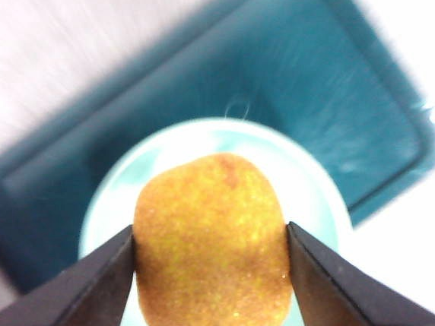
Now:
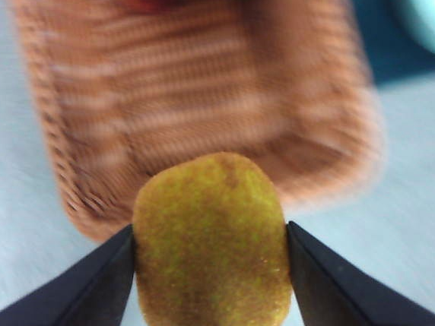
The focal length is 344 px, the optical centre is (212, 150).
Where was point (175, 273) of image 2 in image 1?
moved
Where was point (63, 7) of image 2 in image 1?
out of view
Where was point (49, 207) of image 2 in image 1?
out of view
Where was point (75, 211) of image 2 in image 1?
out of view
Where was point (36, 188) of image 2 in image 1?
out of view
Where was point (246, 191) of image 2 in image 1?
moved
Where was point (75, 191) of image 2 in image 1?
out of view
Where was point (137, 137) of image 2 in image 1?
out of view
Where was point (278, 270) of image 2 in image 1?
moved
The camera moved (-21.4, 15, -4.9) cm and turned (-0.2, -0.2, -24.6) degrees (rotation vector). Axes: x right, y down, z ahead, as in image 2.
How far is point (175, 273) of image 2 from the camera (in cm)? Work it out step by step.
In image 1: it moved, so can't triangulate
Depth ≈ 10.6 cm
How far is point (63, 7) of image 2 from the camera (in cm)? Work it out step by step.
In image 1: out of view, so can't triangulate
Depth ≈ 23.4 cm
